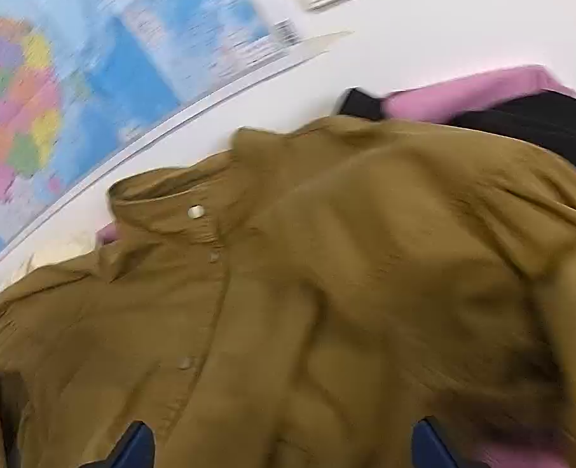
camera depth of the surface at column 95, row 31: 38.2 cm
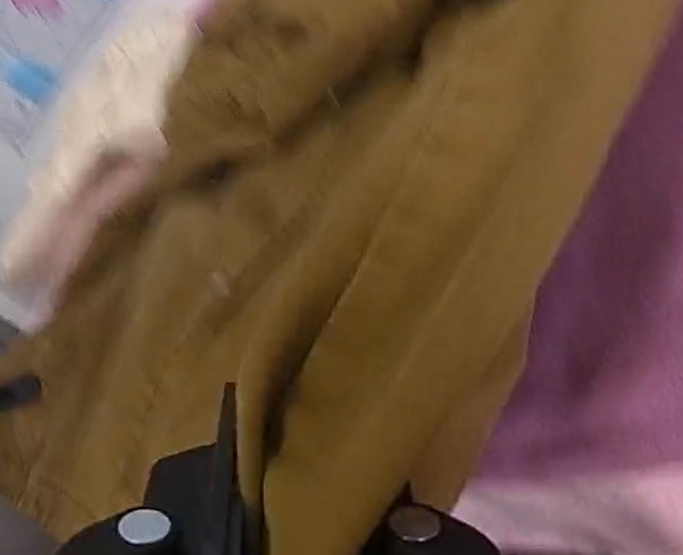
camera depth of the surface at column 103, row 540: 7.6 cm
